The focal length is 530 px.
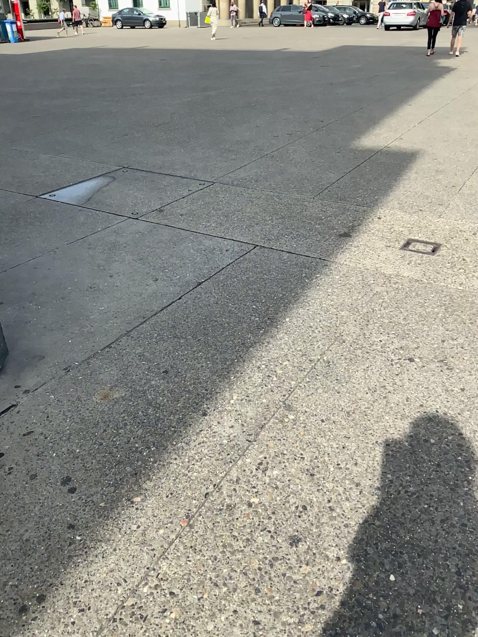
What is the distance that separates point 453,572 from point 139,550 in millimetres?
966

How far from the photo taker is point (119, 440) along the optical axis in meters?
2.11

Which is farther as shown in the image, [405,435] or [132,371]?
[132,371]

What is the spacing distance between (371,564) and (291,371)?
102 centimetres

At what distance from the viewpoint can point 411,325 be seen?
2.85m

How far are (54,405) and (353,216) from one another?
117 inches

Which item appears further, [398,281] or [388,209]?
[388,209]

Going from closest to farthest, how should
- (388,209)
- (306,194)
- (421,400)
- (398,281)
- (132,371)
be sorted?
1. (421,400)
2. (132,371)
3. (398,281)
4. (388,209)
5. (306,194)

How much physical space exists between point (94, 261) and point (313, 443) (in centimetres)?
219

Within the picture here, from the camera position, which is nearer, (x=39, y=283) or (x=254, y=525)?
(x=254, y=525)

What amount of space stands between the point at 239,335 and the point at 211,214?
77.1 inches

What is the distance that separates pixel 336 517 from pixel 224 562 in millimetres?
405

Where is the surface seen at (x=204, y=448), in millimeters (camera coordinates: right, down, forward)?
(-132, 533, 2072)

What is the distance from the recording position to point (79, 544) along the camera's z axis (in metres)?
1.70

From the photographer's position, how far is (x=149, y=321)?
2.93 metres

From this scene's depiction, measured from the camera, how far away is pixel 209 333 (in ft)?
9.21

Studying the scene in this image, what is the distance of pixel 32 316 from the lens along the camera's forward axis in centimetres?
301

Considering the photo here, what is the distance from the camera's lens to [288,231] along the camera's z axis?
13.6 ft

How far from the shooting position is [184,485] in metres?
1.91

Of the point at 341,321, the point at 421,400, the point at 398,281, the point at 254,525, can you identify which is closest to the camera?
the point at 254,525

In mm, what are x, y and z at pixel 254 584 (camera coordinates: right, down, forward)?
(47, 812, 1577)

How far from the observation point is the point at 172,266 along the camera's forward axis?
3572 millimetres

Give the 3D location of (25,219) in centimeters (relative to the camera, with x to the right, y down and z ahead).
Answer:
(-176, -77, 439)
